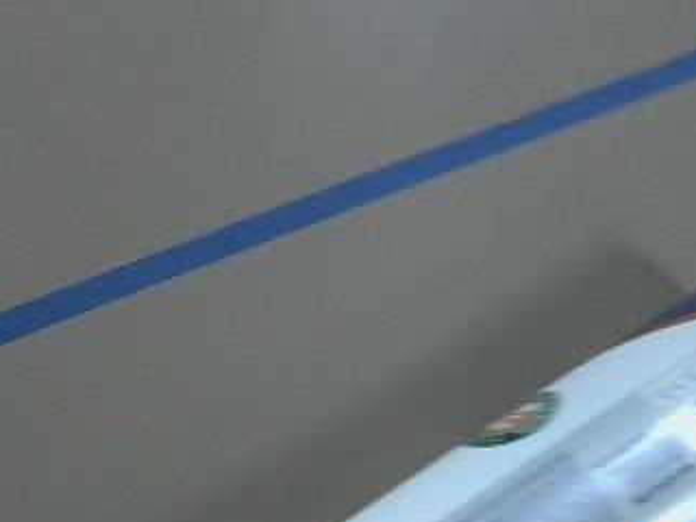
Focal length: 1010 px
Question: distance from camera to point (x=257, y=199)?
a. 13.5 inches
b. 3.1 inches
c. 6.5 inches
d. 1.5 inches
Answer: a

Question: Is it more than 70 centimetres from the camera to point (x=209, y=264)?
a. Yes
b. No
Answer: b

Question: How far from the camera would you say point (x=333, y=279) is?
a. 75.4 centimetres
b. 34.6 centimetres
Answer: b

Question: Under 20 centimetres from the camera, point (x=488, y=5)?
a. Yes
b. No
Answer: b

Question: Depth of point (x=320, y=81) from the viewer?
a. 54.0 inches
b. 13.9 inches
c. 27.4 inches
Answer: b

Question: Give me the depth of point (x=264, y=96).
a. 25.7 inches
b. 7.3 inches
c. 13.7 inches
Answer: c

